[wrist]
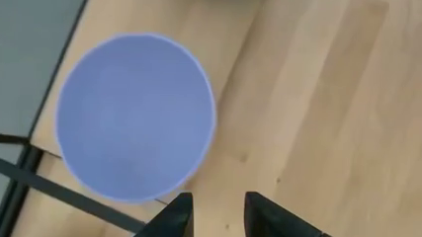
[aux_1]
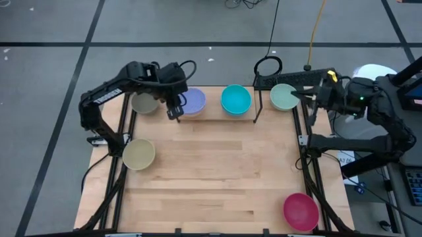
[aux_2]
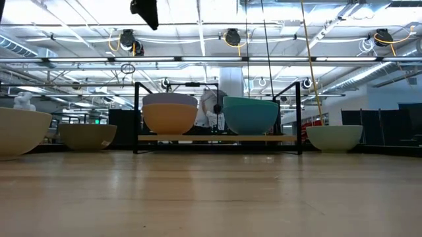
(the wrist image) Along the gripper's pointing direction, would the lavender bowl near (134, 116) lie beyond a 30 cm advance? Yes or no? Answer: No
